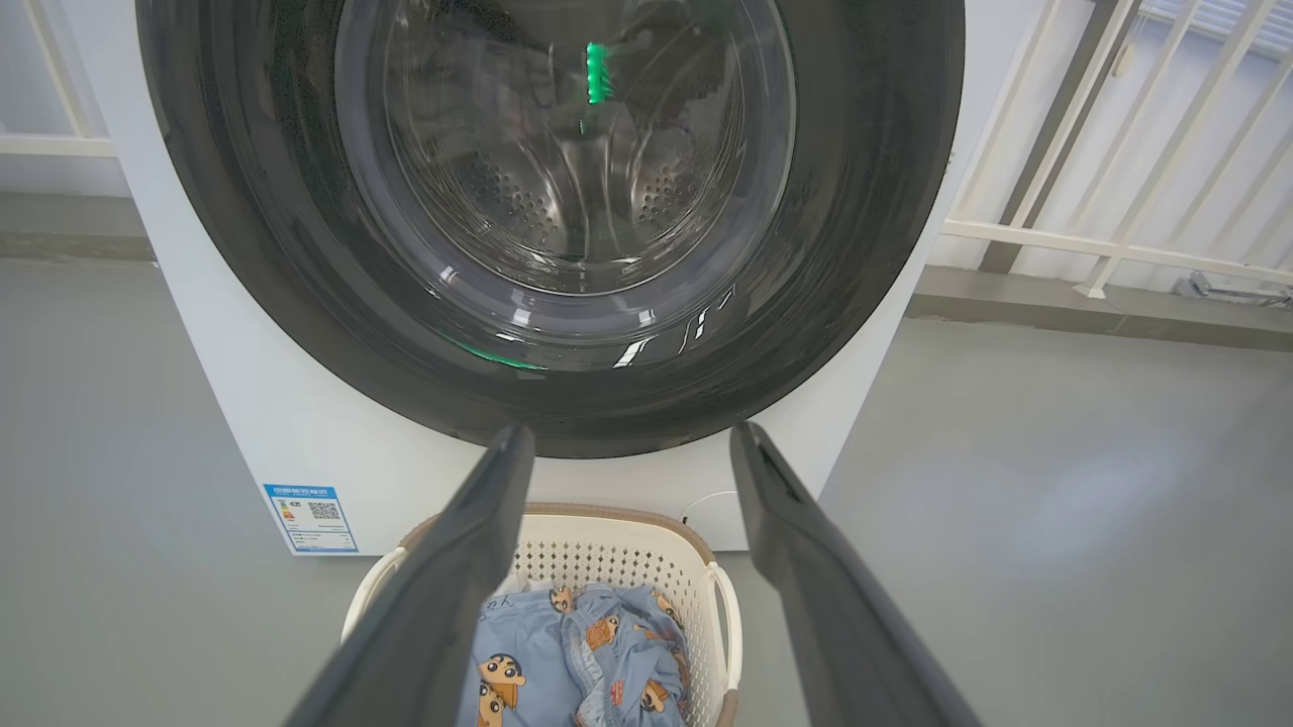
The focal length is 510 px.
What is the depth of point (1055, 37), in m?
1.073
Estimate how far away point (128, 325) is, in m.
0.877
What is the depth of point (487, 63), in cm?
33.9
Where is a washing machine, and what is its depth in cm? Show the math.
Location: (550, 215)
Opposite edges: (166, 277), (915, 277)
Size in pixels = 915 - 166 = 749 px
Physical size: about 57.5 cm
Distance = focal length * physical size / size in pixels = 510 * 57.5 / 749 = 39.2 cm
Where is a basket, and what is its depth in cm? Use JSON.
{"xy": [586, 543], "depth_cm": 50.6}
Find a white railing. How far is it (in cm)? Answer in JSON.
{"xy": [1169, 200], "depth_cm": 123.3}
